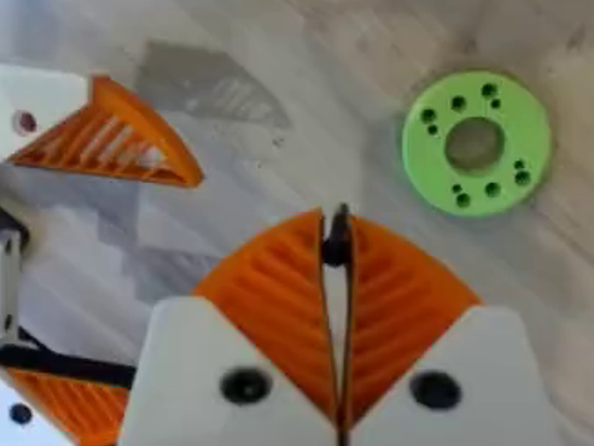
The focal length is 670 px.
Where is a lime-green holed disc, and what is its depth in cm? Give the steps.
Pixel: (474, 125)
Edge pixels: (403, 143), (551, 143)
Size in pixels = 551 - 403 = 148 px
Physical size ≈ 8.8 cm
Distance from the camera = focal length · physical size / size in pixels = 670 · 8.8 / 148 = 39.8 cm
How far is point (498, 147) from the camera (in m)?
0.42
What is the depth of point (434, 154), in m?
0.41
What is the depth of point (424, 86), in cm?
41.5
